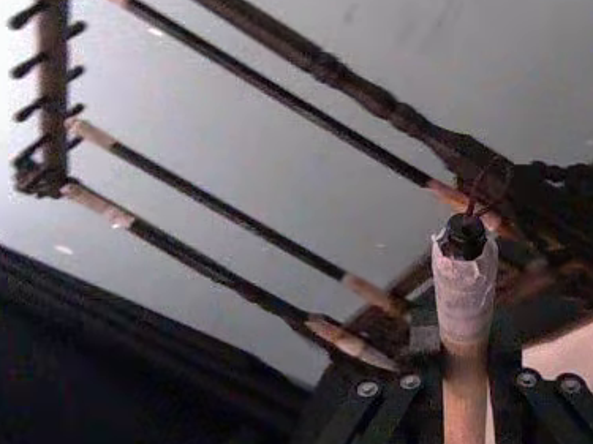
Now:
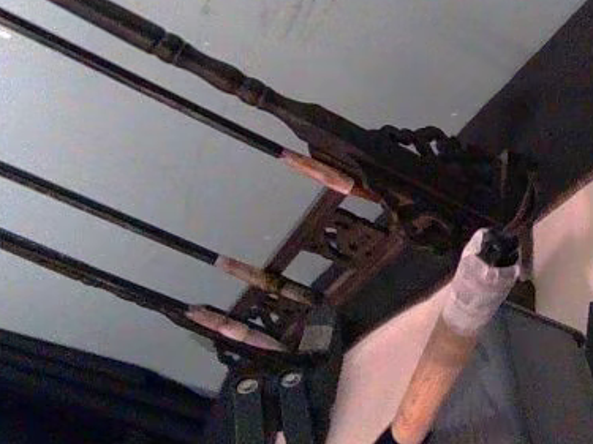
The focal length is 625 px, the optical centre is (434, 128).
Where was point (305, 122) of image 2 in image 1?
[456, 153]
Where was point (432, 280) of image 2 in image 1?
[557, 323]
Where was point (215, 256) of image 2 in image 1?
[342, 273]
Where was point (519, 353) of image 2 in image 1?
out of view
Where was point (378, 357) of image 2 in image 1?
hidden
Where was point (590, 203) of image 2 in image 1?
out of view
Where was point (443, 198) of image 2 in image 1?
out of view
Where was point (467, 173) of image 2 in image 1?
out of view
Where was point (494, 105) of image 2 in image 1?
out of view
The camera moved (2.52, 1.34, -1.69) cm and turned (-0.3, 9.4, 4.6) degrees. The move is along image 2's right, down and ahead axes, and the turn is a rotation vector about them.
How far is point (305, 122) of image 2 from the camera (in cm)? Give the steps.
Same point in image 1: (456, 153)
Lens distortion: small
Corrected for the turn = (456, 153) rotated by (0.3, -9.4, -4.6) degrees = (355, 152)
Disparity in x = 355 − 305 = 50 px
Pixels from centre = 355 − 434 = -79 px
Depth = (focal length × move right − pixels from centre × move ahead) / disparity = (625 × 2.52 − (-79) × (-1.69)) / 50 = (1575 − 133.51) / 50 = 1441.49 / 50 = 28.8 cm
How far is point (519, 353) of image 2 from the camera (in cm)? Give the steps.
Same point in image 1: out of view, so can't triangulate
Depth ≈ 22.4 cm
